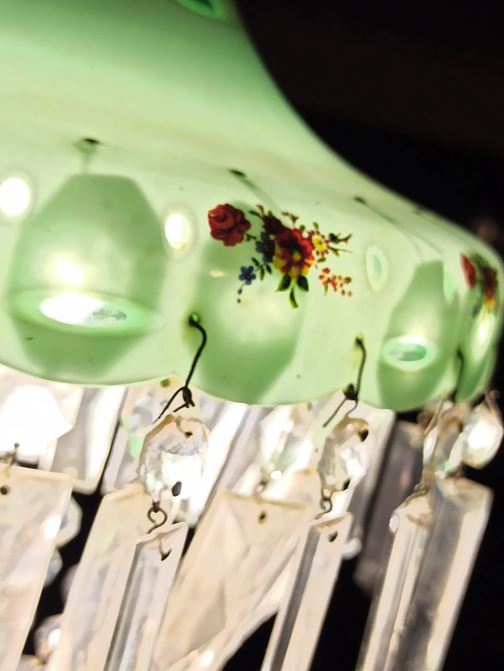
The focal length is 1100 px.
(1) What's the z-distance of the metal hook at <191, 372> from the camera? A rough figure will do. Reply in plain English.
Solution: I'd estimate 178 millimeters.
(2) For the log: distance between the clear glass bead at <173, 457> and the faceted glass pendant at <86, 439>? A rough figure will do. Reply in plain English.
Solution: About 66 millimeters, straight-line.
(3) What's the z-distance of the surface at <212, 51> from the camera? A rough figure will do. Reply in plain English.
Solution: Looks like 213 millimeters.
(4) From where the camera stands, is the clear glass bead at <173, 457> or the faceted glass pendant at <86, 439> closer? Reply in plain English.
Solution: Closer: the clear glass bead
